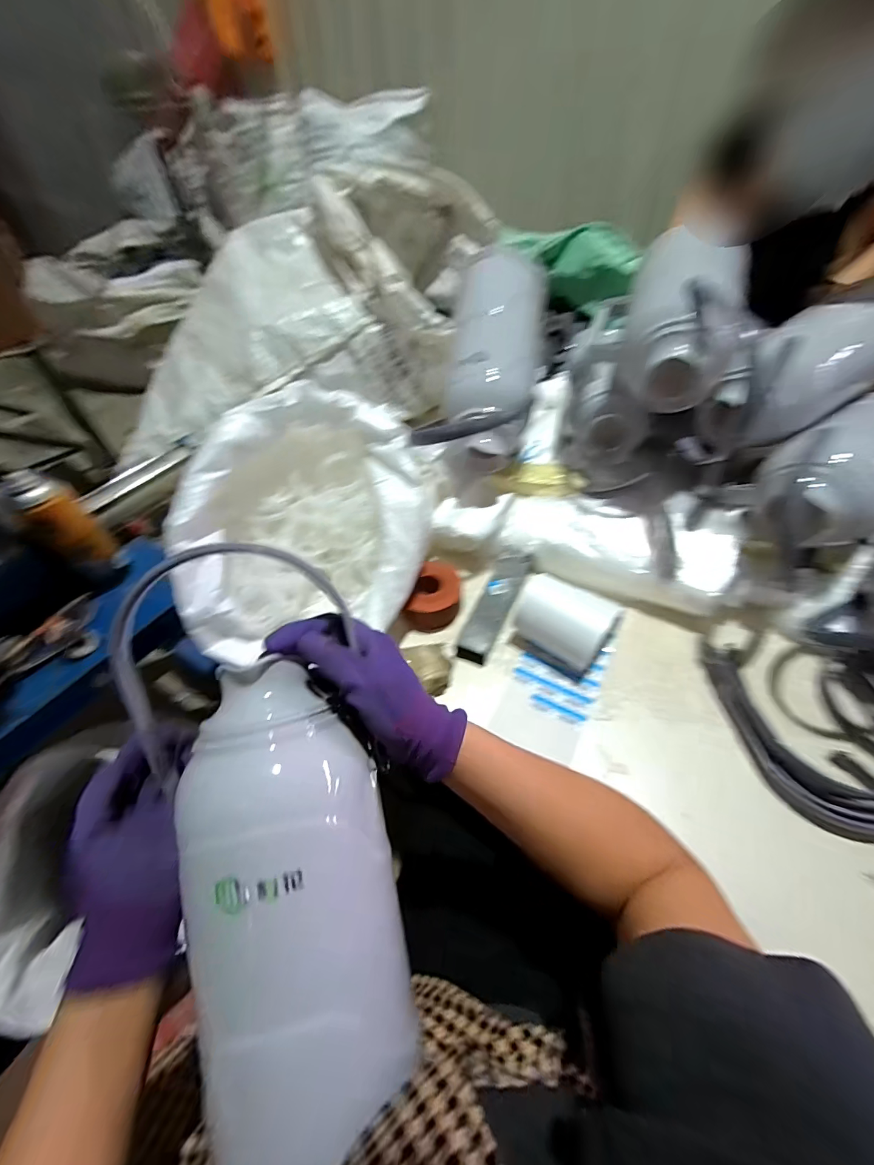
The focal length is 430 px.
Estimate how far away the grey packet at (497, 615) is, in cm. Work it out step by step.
Endpoints: (520, 553), (466, 660)
True size ≈ 17.9 cm
Size in pixels = √((520 - 466)² + (660 - 553)²) = 120 px
Distance = focal length × true size / size in pixels = 430 × 17.9 / 120 = 64.1 cm
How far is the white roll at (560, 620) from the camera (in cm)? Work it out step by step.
Endpoints: (517, 600), (606, 645)
True size ≈ 13.7 cm
Size in pixels = √((606 - 517)² + (645 - 600)²) = 100 px
Distance = focal length × true size / size in pixels = 430 × 13.7 / 100 = 58.9 cm
